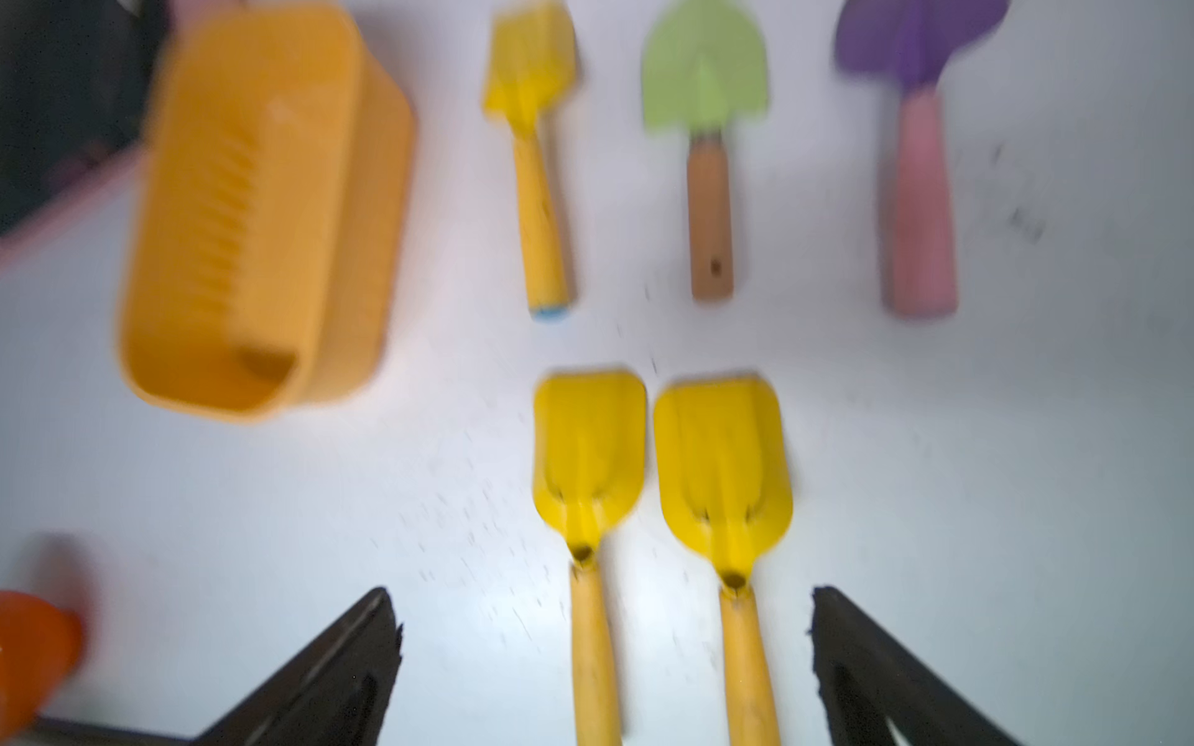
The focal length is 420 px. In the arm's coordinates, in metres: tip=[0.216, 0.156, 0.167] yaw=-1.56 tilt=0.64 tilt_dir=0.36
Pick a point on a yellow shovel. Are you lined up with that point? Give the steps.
Yellow shovel: pixel (719, 431)
Going straight down, the gripper lands at: (662, 506)
Offset right in the image ~ 0.030 m
Offset up in the image ~ 0.037 m
Image right, in the arm's axes = (cos(yaw), sin(yaw)) = (cos(-1.56), sin(-1.56)) = (0.011, -1.000)
Image up, in the arm's axes = (-sin(yaw), cos(yaw)) = (1.000, 0.011)
Move = offset right * image right + offset up * image up = 0.030 * (0.011, -1.000) + 0.037 * (1.000, 0.011) = (0.037, -0.030) m
Target = tip + move = (0.216, 0.156) + (0.037, -0.030) = (0.253, 0.126) m
Length of the move = sqrt(0.037**2 + (-0.030)**2) = 0.048 m
Lined up (within 0.02 m)? 0.048 >= 0.02, so no
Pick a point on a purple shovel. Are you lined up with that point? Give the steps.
Purple shovel: pixel (897, 37)
Going straight down, the gripper lands at: (662, 506)
Offset right in the image ~ 0.131 m
Offset up in the image ~ 0.236 m
Image right, in the arm's axes = (cos(yaw), sin(yaw)) = (cos(-1.56), sin(-1.56)) = (0.011, -1.000)
Image up, in the arm's axes = (-sin(yaw), cos(yaw)) = (1.000, 0.011)
Move = offset right * image right + offset up * image up = 0.131 * (0.011, -1.000) + 0.236 * (1.000, 0.011) = (0.237, -0.128) m
Target = tip + move = (0.216, 0.156) + (0.237, -0.128) = (0.453, 0.028) m
Length of the move = sqrt(0.237**2 + (-0.128)**2) = 0.269 m
Lined up (within 0.02 m)? 0.269 >= 0.02, so no
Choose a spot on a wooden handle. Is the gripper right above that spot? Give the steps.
Wooden handle: pixel (711, 239)
Going straight down, the gripper lands at: (662, 506)
Offset right in the image ~ 0.029 m
Offset up in the image ~ 0.136 m
Image right, in the arm's axes = (cos(yaw), sin(yaw)) = (cos(-1.56), sin(-1.56)) = (0.011, -1.000)
Image up, in the arm's axes = (-sin(yaw), cos(yaw)) = (1.000, 0.011)
Move = offset right * image right + offset up * image up = 0.029 * (0.011, -1.000) + 0.136 * (1.000, 0.011) = (0.136, -0.028) m
Target = tip + move = (0.216, 0.156) + (0.136, -0.028) = (0.352, 0.128) m
Length of the move = sqrt(0.136**2 + (-0.028)**2) = 0.139 m
Lined up (within 0.02 m)? 0.139 >= 0.02, so no
